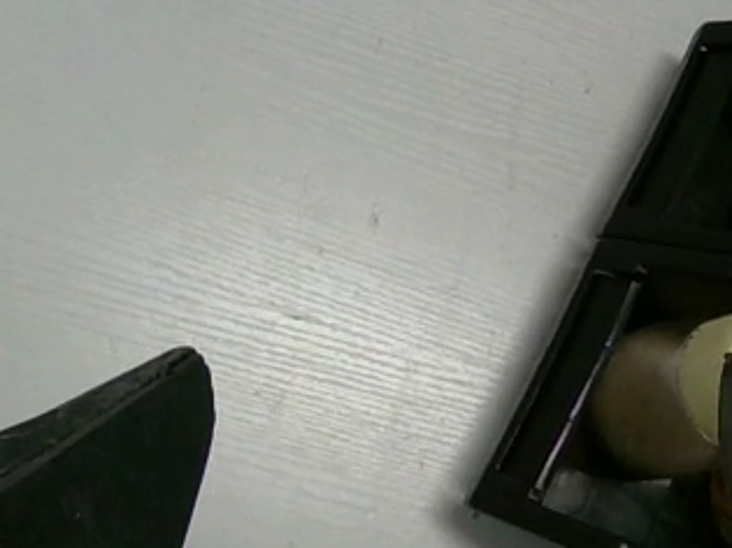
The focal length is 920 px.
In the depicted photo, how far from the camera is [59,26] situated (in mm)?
379

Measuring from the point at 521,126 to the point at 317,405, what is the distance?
15.2 centimetres

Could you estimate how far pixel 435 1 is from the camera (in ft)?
1.345

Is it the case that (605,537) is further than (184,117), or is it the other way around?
(184,117)

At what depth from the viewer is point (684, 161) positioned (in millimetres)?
366

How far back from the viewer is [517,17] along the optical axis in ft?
1.363

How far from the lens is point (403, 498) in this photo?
35.5cm

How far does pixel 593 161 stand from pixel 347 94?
11.4cm

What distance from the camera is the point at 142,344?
1.164ft

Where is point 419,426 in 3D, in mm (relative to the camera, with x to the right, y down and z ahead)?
(22, 60, 363)

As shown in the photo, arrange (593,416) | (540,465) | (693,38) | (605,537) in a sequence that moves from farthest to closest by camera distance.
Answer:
(693,38) → (593,416) → (540,465) → (605,537)

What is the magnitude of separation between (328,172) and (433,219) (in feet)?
0.155

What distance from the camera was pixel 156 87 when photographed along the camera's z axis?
380 mm

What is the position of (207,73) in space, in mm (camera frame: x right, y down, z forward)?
(-63, -82, 385)

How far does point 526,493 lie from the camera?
0.319m

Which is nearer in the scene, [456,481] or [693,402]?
[693,402]

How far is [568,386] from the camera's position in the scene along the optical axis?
1.104 feet

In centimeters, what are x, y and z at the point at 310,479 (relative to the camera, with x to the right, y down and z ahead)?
(-2.0, 7.8, 35.2)

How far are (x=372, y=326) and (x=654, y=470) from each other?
12.4 centimetres

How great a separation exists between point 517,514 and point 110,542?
222mm

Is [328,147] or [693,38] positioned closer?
[328,147]

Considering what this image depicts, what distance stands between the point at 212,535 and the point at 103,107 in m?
0.170

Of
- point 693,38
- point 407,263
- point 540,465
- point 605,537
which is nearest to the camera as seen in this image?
point 605,537
